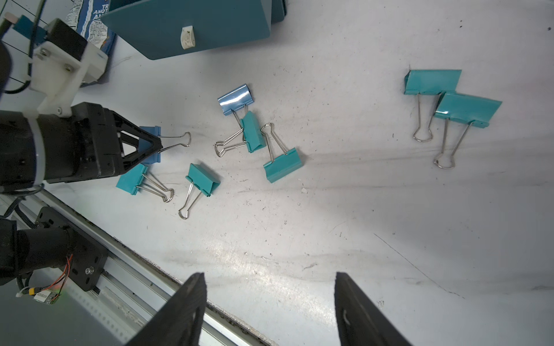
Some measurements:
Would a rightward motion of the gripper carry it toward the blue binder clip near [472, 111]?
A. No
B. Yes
B. Yes

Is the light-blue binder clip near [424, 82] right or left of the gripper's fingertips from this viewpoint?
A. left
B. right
B. right

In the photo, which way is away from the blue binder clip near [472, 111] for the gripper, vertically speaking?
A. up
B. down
B. down

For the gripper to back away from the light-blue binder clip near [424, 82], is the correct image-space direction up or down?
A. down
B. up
A. down

